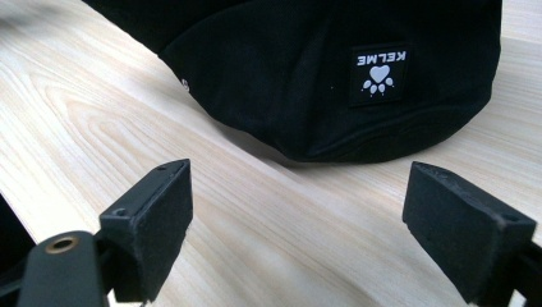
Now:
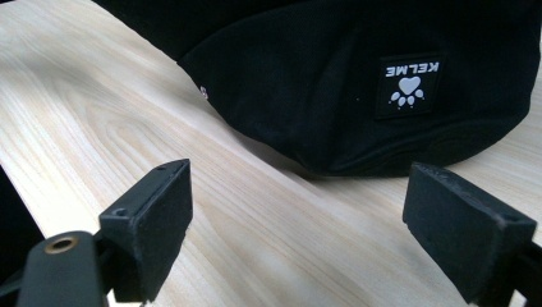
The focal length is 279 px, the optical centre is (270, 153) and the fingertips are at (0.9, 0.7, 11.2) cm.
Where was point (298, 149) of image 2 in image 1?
[277, 136]
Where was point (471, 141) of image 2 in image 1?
[438, 127]
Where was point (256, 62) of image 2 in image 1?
[233, 52]
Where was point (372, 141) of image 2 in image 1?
[347, 127]
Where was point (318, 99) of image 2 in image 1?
[294, 87]
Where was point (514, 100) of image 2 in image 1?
[477, 88]
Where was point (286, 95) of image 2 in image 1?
[264, 84]
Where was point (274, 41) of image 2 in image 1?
[250, 32]
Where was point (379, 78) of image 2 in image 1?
[351, 67]
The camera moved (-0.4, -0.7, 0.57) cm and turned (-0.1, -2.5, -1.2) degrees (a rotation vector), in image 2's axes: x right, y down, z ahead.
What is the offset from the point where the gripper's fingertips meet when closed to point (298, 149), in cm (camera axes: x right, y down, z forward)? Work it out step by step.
Same point in image 1: (277, 136)
Lens distortion: small
Without the rotation = (277, 136) rotated by (0.1, 2.5, 1.2) degrees = (290, 136)
Disparity in y = 136 − 149 = -13 px
Pixels from centre = 136 − 153 = -17 px
Depth = (focal length × move down − pixels from centre × move ahead) / disparity = (279 × (-0.7) − (-17) × 0.57) / (-13) = (-195.3 − (-9.69)) / (-13) = -185.61 / (-13) = 14.3 cm
Right of the camera = (x − centre x) × depth / focal length = (298 − 270) × 14.3 / 279 = 1.4 cm
Down from the camera = (y − centre y) × depth / focal length = (149 − 153) × 14.3 / 279 = -0.2 cm
Offset = (right, down, depth) − fingertips = (1.4, -0.2, 14.3) − (0.9, 0.7, 11.2) = (0.5, -0.9, 3.1) cm
Between the fingers? no
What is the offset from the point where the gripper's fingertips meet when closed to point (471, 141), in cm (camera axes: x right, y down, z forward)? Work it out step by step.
Same point in image 1: (438, 127)
Lens distortion: small
Without the rotation = (438, 127) rotated by (0.1, 2.5, 1.2) degrees = (456, 130)
Disparity in x = 456 − 471 = -15 px
Pixels from centre = 456 − 270 = 186 px
Depth = (focal length × move right − pixels from centre × move ahead) / disparity = (279 × (-0.4) − 186 × 0.57) / (-15) = (-111.6 − 106.02) / (-15) = -217.62 / (-15) = 14.5 cm
Right of the camera = (x − centre x) × depth / focal length = (471 − 270) × 14.5 / 279 = 10.4 cm
Down from the camera = (y − centre y) × depth / focal length = (141 − 153) × 14.5 / 279 = -0.6 cm
Offset = (right, down, depth) − fingertips = (10.4, -0.6, 14.5) − (0.9, 0.7, 11.2) = (9.5, -1.3, 3.3) cm
Between the fingers? no
